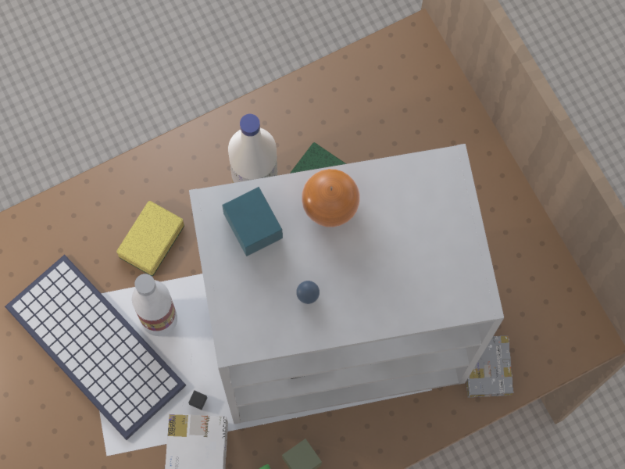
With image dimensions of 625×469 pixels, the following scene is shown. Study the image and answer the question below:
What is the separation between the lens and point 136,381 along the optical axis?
7.636ft

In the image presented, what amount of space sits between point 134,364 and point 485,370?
1.864ft

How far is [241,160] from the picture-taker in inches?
88.11

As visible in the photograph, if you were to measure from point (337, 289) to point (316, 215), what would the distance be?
10.5cm

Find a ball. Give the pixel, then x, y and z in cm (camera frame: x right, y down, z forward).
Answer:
[308, 291], at (-0.6, 7.5, 187.3)

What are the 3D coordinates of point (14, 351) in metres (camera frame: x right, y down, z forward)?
(-0.488, 0.191, 2.357)

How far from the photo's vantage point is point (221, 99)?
3.27 metres

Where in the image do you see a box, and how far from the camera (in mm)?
[252,221], 1887 mm

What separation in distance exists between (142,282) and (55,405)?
1.042 feet

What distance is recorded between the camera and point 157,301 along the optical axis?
220.7 centimetres

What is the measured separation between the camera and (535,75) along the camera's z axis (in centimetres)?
219.3

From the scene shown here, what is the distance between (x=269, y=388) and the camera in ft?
7.14

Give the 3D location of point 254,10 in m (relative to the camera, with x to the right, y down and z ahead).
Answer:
(-0.135, -0.518, 3.330)

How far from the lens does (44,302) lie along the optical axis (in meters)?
2.36

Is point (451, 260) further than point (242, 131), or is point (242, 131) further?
point (242, 131)

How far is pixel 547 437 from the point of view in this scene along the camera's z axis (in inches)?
120.34

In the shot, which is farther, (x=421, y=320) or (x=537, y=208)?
(x=537, y=208)

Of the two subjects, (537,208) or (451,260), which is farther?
(537,208)

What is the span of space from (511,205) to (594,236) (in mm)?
213
